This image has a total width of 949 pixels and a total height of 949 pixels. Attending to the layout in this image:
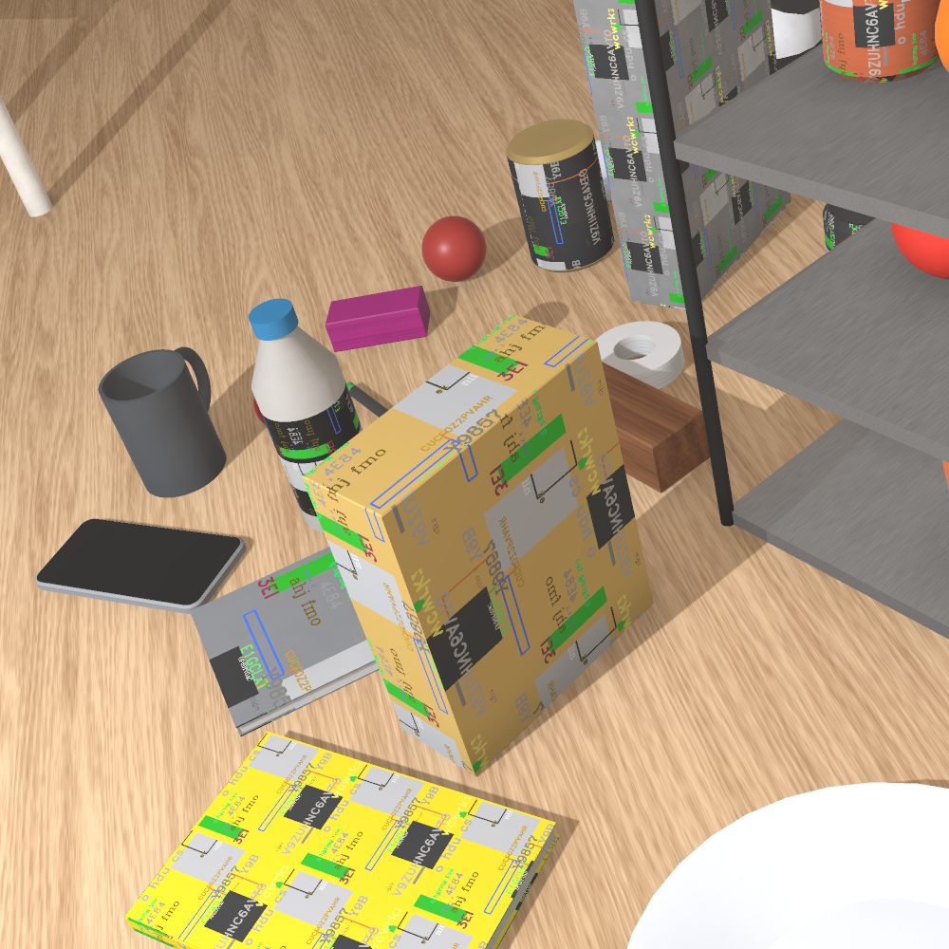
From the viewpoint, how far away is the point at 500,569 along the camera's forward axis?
2.410ft

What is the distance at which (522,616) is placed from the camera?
761 mm

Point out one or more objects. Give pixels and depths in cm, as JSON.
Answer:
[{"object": "box", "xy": [488, 537], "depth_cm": 71.9}, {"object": "ball", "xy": [454, 249], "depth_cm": 117.4}]

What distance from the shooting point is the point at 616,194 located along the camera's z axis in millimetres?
1060

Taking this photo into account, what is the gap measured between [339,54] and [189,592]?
0.98 meters

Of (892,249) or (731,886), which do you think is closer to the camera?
(731,886)

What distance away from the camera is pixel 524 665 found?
77.6 centimetres

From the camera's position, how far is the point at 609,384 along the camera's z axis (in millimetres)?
969

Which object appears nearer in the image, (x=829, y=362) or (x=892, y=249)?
(x=829, y=362)

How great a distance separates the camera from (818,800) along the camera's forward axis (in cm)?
68.5

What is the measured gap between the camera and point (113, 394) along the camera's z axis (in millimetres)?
1049

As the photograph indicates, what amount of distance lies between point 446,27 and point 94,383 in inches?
29.16

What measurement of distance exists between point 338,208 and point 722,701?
0.77 meters

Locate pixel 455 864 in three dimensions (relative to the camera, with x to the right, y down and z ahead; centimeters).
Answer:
(-1.0, 20.4, 72.1)

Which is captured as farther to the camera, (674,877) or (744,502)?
(744,502)

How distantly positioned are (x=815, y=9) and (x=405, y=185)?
1.411ft

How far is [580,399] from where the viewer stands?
73.7 centimetres

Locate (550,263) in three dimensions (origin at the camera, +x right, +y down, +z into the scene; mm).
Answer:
(65, -180, 1178)
